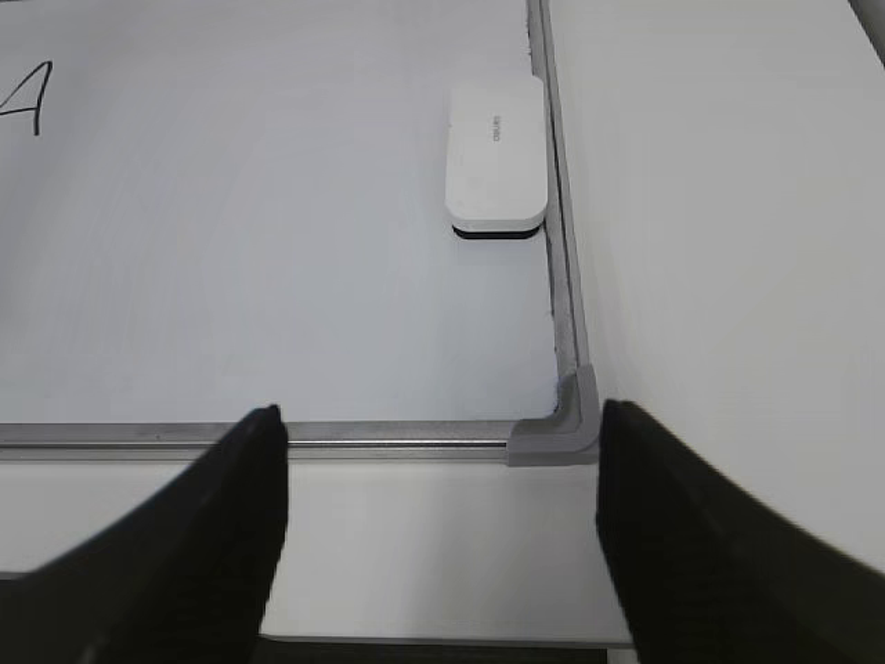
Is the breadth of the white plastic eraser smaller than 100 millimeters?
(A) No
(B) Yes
(B)

